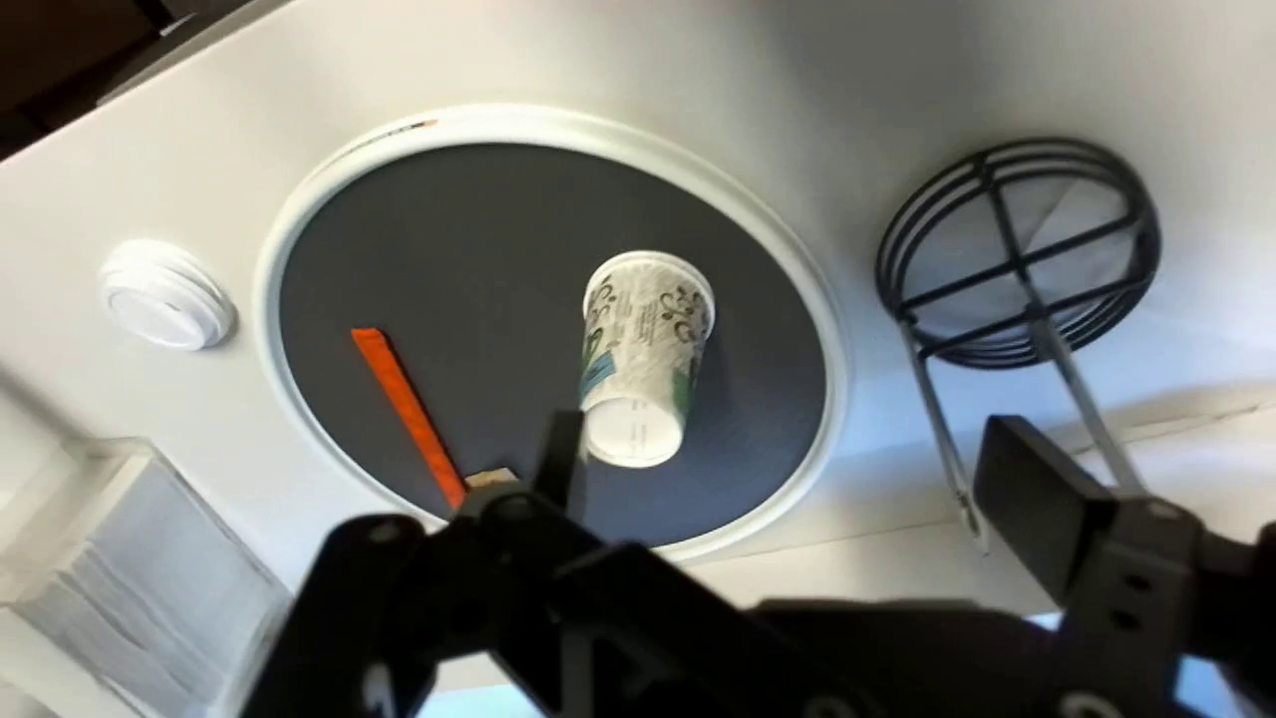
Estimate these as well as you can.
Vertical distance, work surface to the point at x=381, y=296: 0.018 metres
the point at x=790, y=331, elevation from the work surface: 0.020 metres
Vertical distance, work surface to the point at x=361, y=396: 0.020 metres
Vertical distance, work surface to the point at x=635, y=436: 0.142 metres
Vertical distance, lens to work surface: 0.427 metres
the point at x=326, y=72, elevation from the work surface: 0.000 metres
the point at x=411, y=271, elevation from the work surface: 0.018 metres
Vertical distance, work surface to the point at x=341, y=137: 0.000 metres
